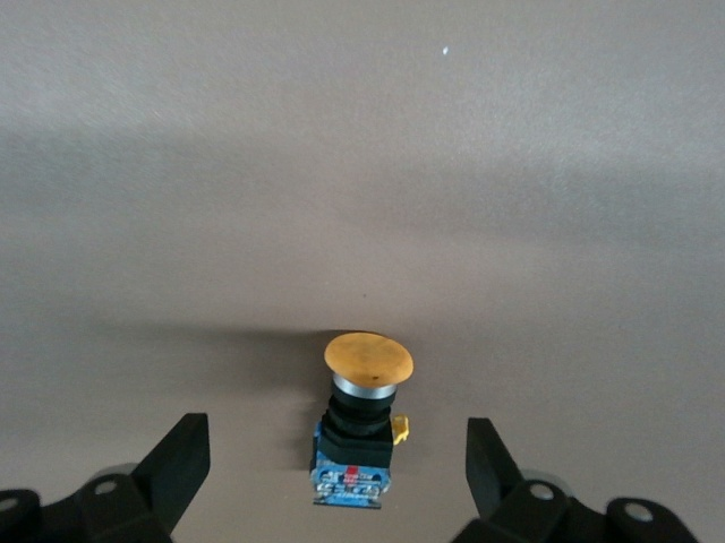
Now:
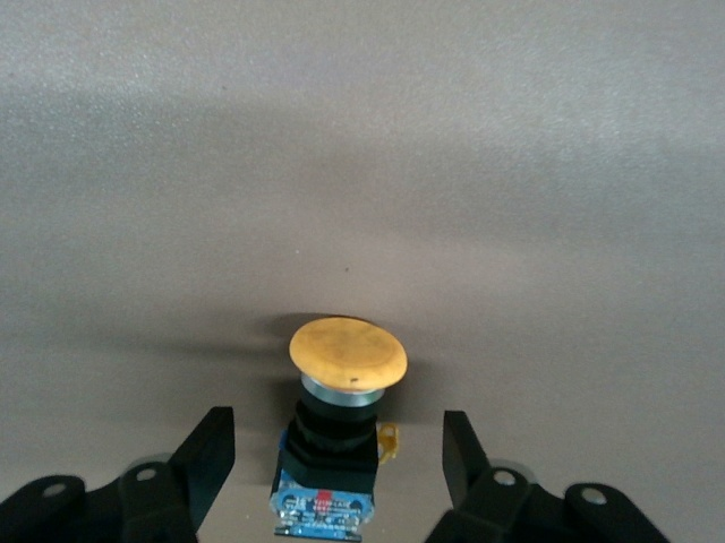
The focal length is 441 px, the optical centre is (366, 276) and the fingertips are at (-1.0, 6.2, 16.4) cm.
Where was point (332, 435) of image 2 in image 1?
[358, 422]
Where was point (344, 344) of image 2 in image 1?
[366, 352]
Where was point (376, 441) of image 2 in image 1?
[391, 427]
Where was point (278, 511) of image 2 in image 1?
[315, 485]
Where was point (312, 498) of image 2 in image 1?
[342, 472]
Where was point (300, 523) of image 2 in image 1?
[333, 493]
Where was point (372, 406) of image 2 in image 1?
[389, 398]
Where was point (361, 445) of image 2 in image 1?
[381, 429]
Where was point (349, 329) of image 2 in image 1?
[368, 341]
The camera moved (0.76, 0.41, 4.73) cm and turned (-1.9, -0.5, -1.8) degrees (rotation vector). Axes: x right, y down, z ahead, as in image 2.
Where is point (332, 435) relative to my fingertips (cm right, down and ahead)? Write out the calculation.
Same point in image 1: (358, 422)
Lens distortion: small
Corrected for the turn = (358, 422) rotated by (1.9, 0.5, 1.8) degrees = (358, 406)
Shift in y = 406 - 435 = -29 px
Pixels from centre = 406 - 276 = 130 px
Depth = (focal length · move down - pixels from centre · move ahead) / shift = (441 · 0.41 - 130 · 4.73) / (-29) = (180.81 - 614.9) / (-29) = -434.09 / (-29) = 15.0 cm
Right of the camera = (x - centre x) · depth / focal length = (332 - 366) · 15.0 / 441 = -1.2 cm
Down from the camera = (y - centre y) · depth / focal length = (435 - 276) · 15.0 / 441 = 5.4 cm
Offset = (right, down, depth) - fingertips = (-1.2, 5.4, 15.0) - (-1.0, 6.2, 16.4) = (-0.2, -0.8, -1.4) cm
Is that point where the fingertips would close? yes
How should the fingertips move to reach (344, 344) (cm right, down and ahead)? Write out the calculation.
Same point in image 1: (366, 352)
Lens distortion: small
Corrected for the turn = (366, 352) rotated by (1.9, 0.5, 1.8) degrees = (368, 337)
Shift in x = 368 - 344 = 24 px
Pixels from centre = 368 - 366 = 2 px
Depth = (focal length · move right - pixels from centre · move ahead) / shift = (441 · 0.76 - 2 · 4.73) / 24 = (335.16 - 9.46) / 24 = 325.7 / 24 = 13.6 cm
Right of the camera = (x - centre x) · depth / focal length = (344 - 366) · 13.6 / 441 = -0.7 cm
Down from the camera = (y - centre y) · depth / focal length = (344 - 276) · 13.6 / 441 = 2.1 cm
Offset = (right, down, depth) - fingertips = (-0.7, 2.1, 13.6) - (-1.0, 6.2, 16.4) = (0.3, -4.1, -2.8) cm
Is that point where the fingertips would close? no
